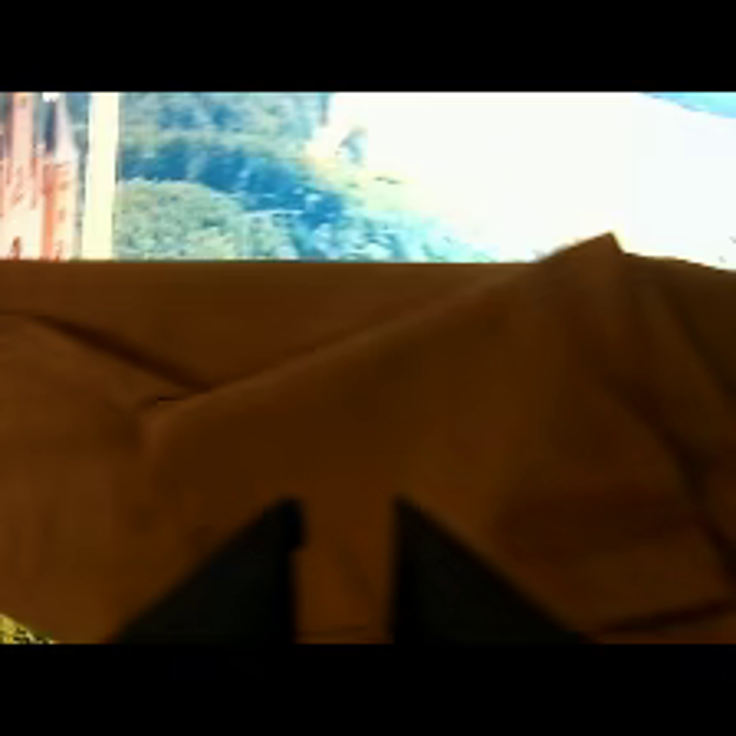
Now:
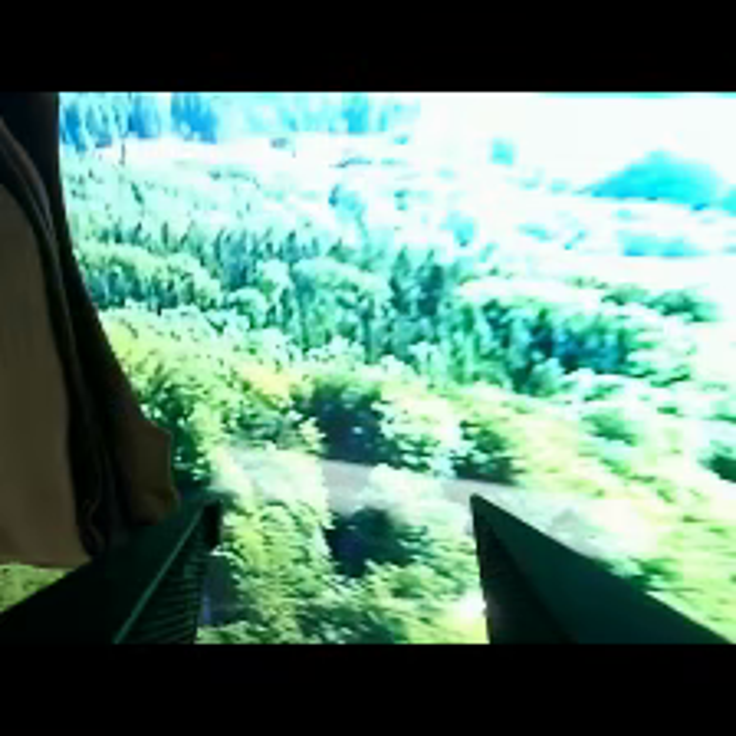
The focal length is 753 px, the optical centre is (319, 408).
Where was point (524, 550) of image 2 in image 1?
on the gripper
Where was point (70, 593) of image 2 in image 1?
on the gripper
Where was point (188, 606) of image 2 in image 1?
on the gripper
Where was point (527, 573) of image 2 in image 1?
on the gripper
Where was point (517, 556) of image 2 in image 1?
on the gripper
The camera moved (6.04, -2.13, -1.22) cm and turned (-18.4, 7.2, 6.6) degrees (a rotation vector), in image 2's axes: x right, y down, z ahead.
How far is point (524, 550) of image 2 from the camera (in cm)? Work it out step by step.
Match in image 1: it moves with the camera, so can't triangulate
Estimated depth ≈ 13.6 cm
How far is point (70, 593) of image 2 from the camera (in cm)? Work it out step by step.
Match in image 1: it moves with the camera, so can't triangulate
Estimated depth ≈ 11.7 cm
